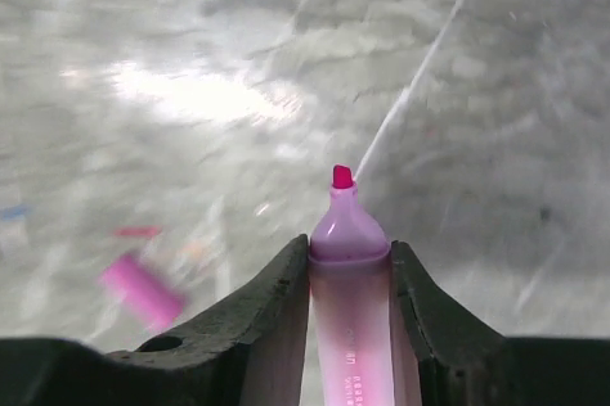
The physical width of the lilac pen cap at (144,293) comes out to 1.4 cm.
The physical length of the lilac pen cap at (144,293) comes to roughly 3.0 cm.
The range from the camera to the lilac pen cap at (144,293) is 18.6 cm.
